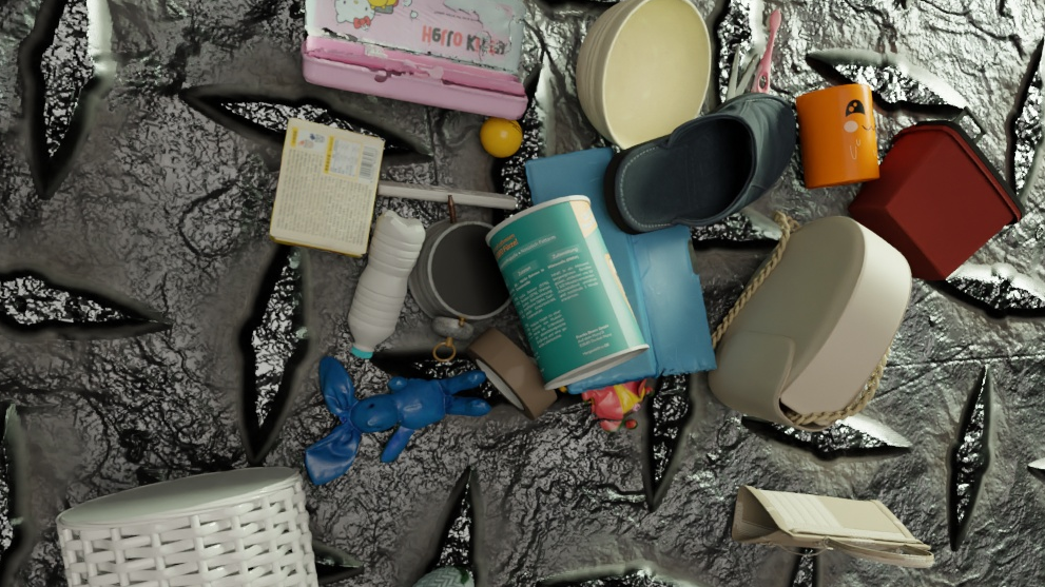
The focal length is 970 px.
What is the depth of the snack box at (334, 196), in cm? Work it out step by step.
Opposite edges: (336, 128), (315, 249)
Real span ≈ 10.9 cm
Apparent span = √((336 − 315)² + (249 − 128)²) = 123 px
Depth = focal length × real span / apparent span = 970 × 10.9 / 123 = 86.0 cm
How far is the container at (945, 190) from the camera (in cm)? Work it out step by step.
Opposite edges: (893, 137), (985, 243)
Real span ≈ 15.3 cm
Apparent span = √((985 − 893)² + (243 − 137)²) = 140 px
Depth = focal length × real span / apparent span = 970 × 15.3 / 140 = 106.0 cm
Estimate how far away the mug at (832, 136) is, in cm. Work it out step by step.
Opposite edges: (832, 86), (843, 185)
Real span ≈ 10.7 cm
Apparent span = √((843 − 832)² + (185 − 86)²) = 100 px
Depth = focal length × real span / apparent span = 970 × 10.7 / 100 = 103.8 cm
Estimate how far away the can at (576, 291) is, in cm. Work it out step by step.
Opposite edges: (532, 205), (599, 373)
Real span ≈ 16.1 cm
Apparent span = √((599 − 532)² + (373 − 205)²) = 181 px
Depth = focal length × real span / apparent span = 970 × 16.1 / 181 = 86.3 cm
